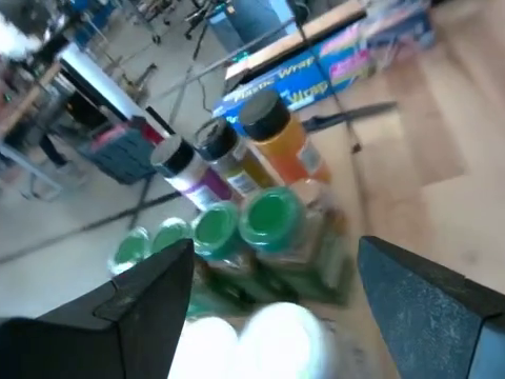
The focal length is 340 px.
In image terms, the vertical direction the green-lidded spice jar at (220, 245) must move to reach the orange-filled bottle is up.
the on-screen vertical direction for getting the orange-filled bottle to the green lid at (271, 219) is down
